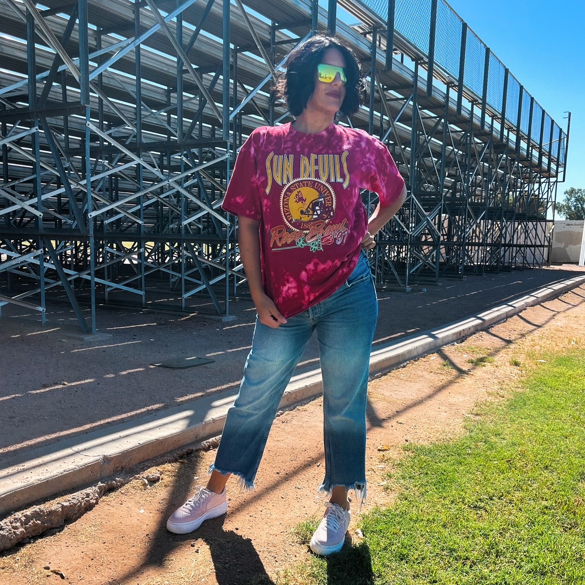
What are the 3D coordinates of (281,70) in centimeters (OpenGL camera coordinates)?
(-5, 99, -242)

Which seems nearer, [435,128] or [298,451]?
[298,451]

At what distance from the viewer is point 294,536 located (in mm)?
2389

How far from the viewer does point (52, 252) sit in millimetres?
6180

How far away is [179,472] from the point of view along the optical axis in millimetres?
2992

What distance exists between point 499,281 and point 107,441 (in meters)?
17.2

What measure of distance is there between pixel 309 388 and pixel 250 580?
239cm

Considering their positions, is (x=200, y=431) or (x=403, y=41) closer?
(x=200, y=431)

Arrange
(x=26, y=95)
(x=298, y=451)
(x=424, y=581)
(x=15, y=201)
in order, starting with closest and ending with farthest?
(x=424, y=581) < (x=298, y=451) < (x=15, y=201) < (x=26, y=95)

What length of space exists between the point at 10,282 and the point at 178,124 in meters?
4.14

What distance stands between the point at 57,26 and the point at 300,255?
24.7ft

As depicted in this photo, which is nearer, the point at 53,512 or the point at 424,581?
the point at 424,581

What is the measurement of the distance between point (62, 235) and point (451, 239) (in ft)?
57.7

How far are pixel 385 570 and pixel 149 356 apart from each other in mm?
3784

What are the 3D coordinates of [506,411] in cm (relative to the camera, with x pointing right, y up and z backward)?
(165, -92, -417)

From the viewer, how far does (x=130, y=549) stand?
7.34ft

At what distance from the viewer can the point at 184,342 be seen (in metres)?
6.20

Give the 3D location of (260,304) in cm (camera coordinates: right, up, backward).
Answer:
(-13, -5, -218)

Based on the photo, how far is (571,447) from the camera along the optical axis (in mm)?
3393

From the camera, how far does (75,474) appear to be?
2682 millimetres

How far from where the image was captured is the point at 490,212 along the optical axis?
73.7ft

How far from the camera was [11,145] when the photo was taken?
640cm

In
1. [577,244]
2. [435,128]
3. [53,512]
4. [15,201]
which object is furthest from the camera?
[577,244]
